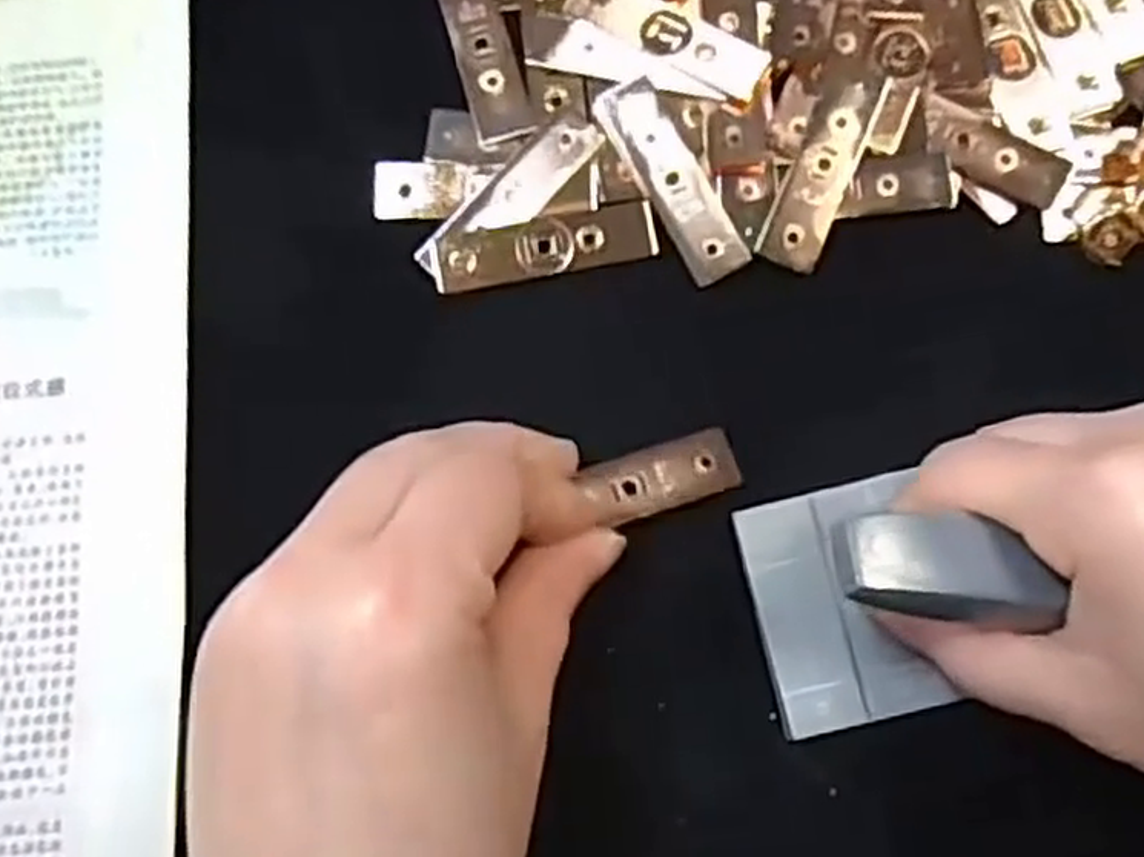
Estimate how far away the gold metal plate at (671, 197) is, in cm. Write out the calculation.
Endpoints: (615, 85), (730, 275)
Real size ≈ 6.0 cm
Apparent size = sqrt((730 - 615)^2 + (275 - 85)^2) = 222 px
Focal length ≈ 1110 px
Depth = focal length * real size / apparent size = 1110 * 6.0 / 222 = 30.0 cm
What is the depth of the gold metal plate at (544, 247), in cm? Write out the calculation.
Endpoints: (431, 270), (655, 227)
Real size ≈ 6.2 cm
Apparent size = sqrt((655 - 431)^2 + (270 - 227)^2) = 228 px
Depth = focal length * real size / apparent size = 1110 * 6.2 / 228 = 30.2 cm
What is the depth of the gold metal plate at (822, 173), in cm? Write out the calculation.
Endpoints: (868, 72), (783, 268)
Real size ≈ 5.8 cm
Apparent size = sqrt((868 - 783)^2 + (268 - 72)^2) = 214 px
Depth = focal length * real size / apparent size = 1110 * 5.8 / 214 = 30.1 cm
